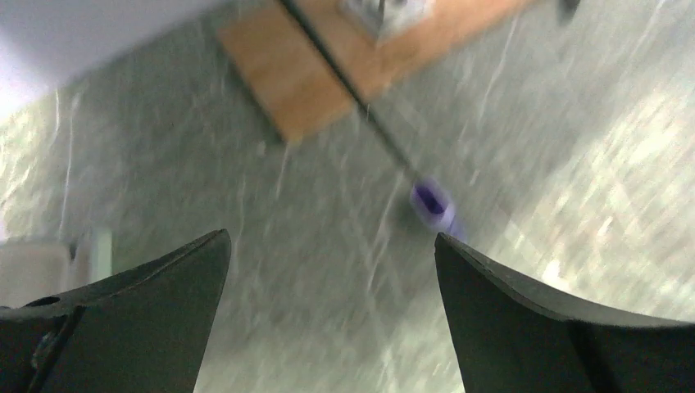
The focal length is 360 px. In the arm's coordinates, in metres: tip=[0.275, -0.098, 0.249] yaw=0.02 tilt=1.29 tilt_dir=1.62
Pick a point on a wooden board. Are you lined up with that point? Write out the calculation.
Wooden board: pixel (305, 100)
Spot straight below the gripper: (361, 303)
Error right in the picture ≈ -0.069 m
Error up in the picture ≈ 0.245 m
Picture right, in the arm's axes = (cos(yaw), sin(yaw)) = (cos(0.02), sin(0.02)) = (1.000, 0.020)
Picture up, in the arm's axes = (-sin(yaw), cos(yaw)) = (-0.020, 1.000)
Move = error right × picture right + error up × picture up = -0.069 × (1.000, 0.020) + 0.245 × (-0.020, 1.000) = (-0.074, 0.244) m
Goal = tip + move = (0.275, -0.098) + (-0.074, 0.244) = (0.201, 0.146) m
Length of the move = √((-0.074)² + 0.244²) = 0.255 m
Lined up (within 0.02 m)? 0.255 ≥ 0.02, so no
